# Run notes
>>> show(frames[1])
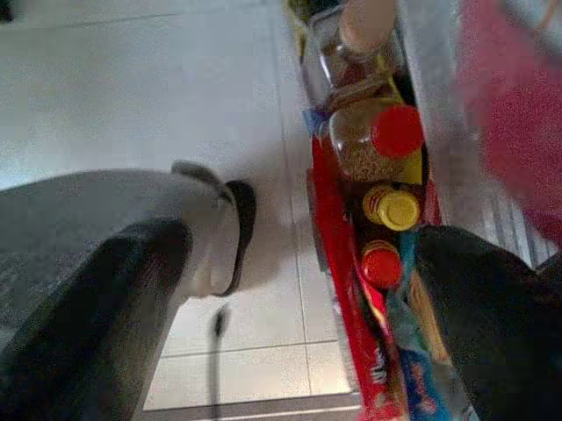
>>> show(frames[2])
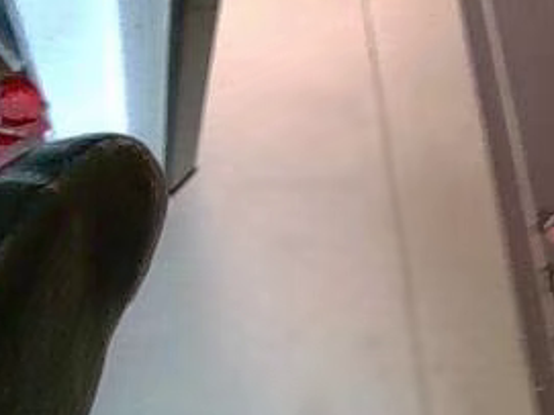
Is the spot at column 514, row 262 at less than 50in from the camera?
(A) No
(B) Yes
(B) Yes

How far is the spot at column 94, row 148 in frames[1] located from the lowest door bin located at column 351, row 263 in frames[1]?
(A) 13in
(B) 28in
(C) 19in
(C) 19in

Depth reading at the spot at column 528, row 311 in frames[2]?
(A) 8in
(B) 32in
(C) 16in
(B) 32in

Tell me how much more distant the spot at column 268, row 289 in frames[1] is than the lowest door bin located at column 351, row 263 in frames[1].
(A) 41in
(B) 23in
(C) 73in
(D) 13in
(D) 13in

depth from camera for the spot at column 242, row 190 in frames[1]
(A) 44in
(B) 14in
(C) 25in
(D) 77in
(C) 25in

